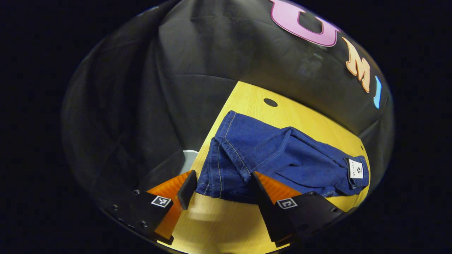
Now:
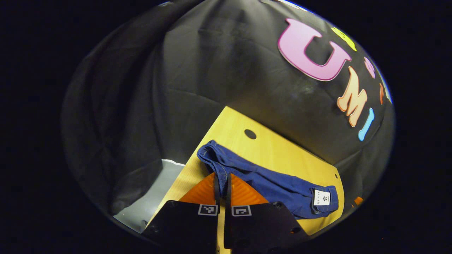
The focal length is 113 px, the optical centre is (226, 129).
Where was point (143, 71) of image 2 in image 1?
[146, 63]
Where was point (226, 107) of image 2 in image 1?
[239, 82]
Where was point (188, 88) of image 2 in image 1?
[196, 70]
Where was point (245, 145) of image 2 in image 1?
[268, 113]
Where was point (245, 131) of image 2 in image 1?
[265, 100]
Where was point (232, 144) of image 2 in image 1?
[255, 112]
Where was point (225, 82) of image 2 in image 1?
[232, 57]
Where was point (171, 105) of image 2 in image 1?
[182, 91]
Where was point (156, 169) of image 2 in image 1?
[179, 162]
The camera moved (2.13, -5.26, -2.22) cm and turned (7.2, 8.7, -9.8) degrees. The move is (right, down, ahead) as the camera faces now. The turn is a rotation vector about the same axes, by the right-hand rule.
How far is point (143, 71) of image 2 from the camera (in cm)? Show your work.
Same point in image 1: (146, 63)
Lens distortion: too large to triangulate
Estimated depth ~ 30.0 cm
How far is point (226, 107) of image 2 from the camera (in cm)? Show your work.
Same point in image 1: (239, 82)
Lens distortion: too large to triangulate
Estimated depth ~ 49.9 cm
